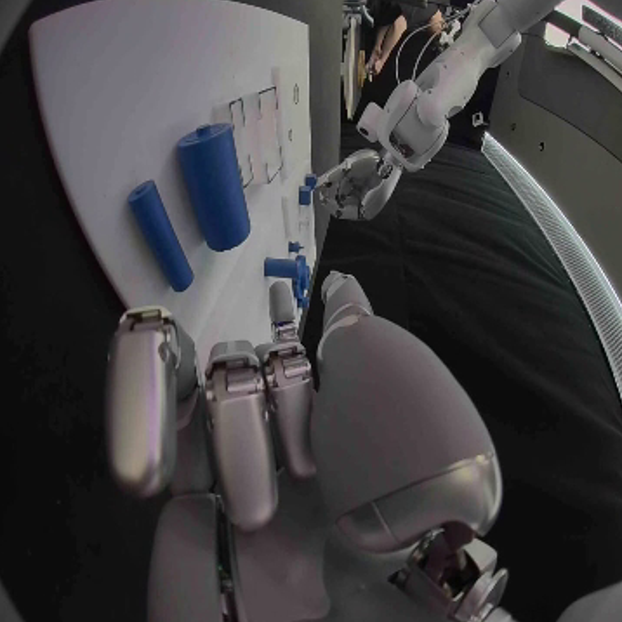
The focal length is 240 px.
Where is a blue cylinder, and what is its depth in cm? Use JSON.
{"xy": [207, 157], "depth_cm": 10.8}
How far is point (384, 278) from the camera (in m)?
1.071
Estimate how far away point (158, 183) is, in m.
0.101
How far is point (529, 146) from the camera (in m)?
1.892
